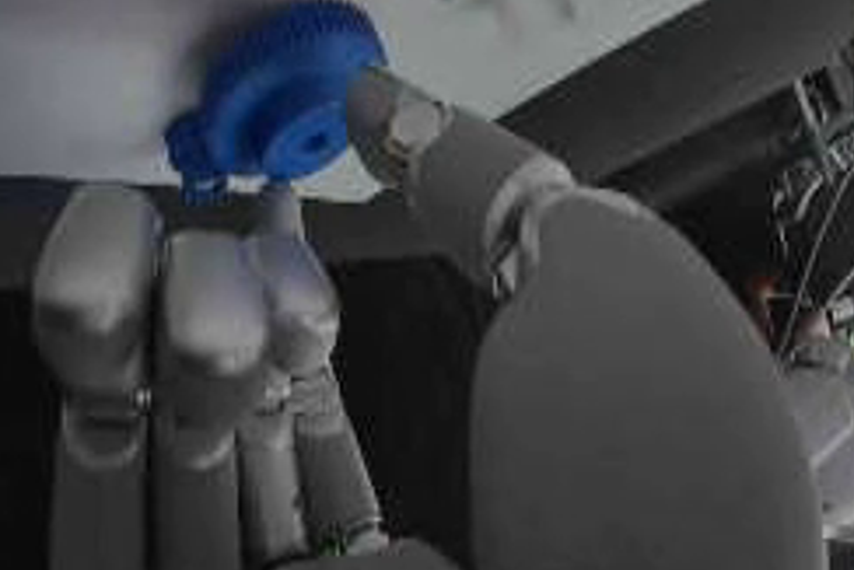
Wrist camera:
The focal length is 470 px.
- The blue gear at pixel (271, 103) — depth? Give it in inches. No need to be exact.
- 5 in
- Can you estimate how long the blue gear at pixel (271, 103) is? Give it in inches. No need to be exact.
- 3 in
- Can the hand, opened 0.73 in, get around the blue gear at pixel (271, 103)?
- no
